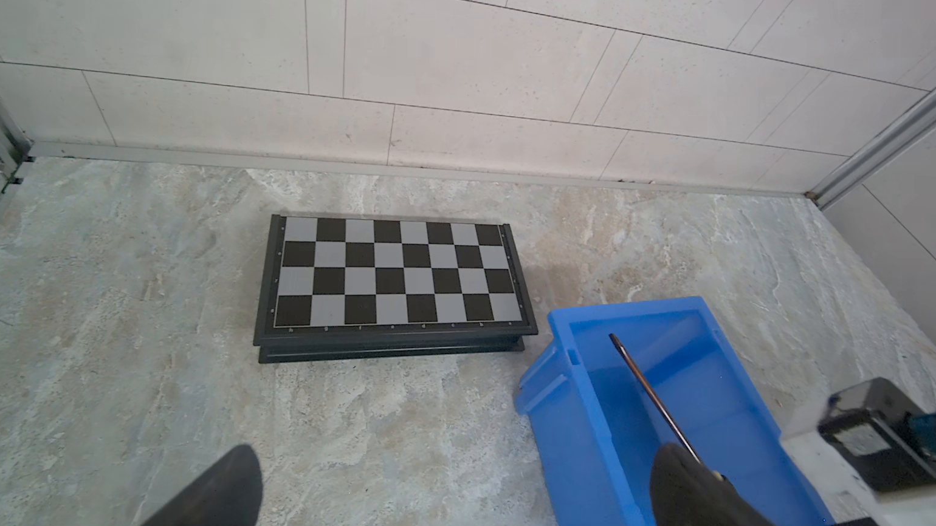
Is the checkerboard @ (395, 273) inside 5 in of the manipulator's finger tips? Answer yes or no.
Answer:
No
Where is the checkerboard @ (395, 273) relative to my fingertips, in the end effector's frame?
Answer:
Left by 2.4 in, then down by 5.0 in, then forward by 10.1 in
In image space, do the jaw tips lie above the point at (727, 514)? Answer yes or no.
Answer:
Yes
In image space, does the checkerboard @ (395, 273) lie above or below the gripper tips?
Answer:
Above
